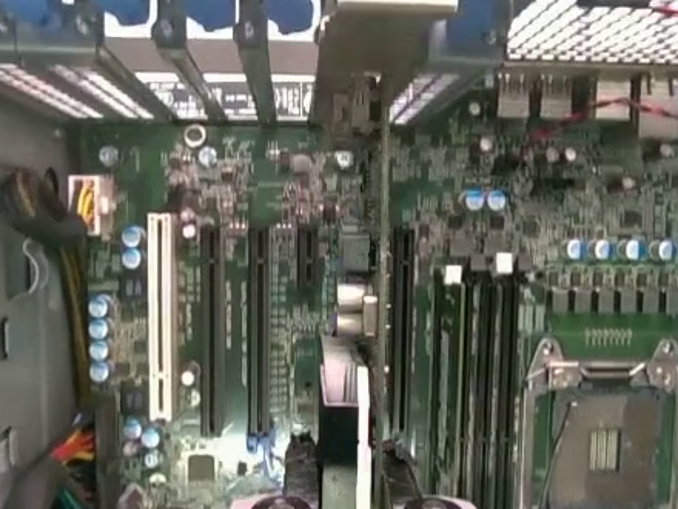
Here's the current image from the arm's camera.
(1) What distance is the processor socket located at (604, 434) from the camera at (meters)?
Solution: approximately 0.277 m
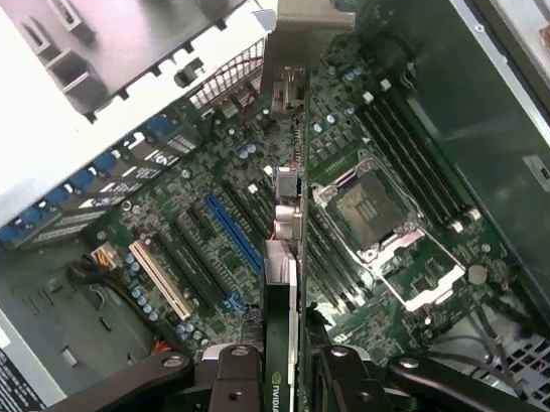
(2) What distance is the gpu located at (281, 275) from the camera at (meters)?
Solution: approximately 0.141 m
